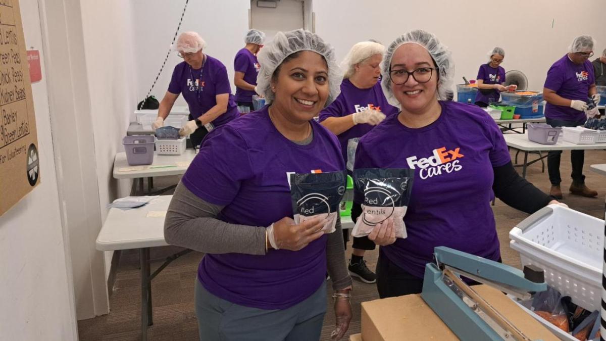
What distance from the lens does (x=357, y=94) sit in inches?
100

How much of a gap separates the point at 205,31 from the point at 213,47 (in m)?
0.27

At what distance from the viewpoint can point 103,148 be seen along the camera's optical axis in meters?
2.77

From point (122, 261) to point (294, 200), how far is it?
8.70 ft

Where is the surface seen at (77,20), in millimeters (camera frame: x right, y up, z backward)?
(-1221, 810, -2227)

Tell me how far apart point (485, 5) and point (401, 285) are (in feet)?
25.6

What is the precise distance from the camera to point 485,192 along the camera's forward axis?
1336 mm

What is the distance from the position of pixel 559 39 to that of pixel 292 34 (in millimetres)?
8942

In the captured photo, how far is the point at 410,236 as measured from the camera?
1.32 metres

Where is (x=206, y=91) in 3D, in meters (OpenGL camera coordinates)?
(-0.81, 0.66, -3.46)

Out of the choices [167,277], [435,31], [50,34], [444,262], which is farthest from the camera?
[435,31]

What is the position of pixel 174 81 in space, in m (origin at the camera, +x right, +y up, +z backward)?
(-1.09, 0.76, -3.51)

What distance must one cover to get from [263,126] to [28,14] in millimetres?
826

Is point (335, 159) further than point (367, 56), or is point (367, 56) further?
point (367, 56)

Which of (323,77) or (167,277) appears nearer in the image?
(323,77)

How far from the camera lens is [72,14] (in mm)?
2203

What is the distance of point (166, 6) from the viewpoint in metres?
6.20

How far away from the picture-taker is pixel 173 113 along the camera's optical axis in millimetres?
4629

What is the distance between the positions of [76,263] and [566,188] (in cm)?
529

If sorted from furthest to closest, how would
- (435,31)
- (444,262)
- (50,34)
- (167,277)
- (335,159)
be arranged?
(435,31) → (167,277) → (50,34) → (335,159) → (444,262)

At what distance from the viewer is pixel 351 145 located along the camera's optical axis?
8.19 feet

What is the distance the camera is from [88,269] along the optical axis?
238cm
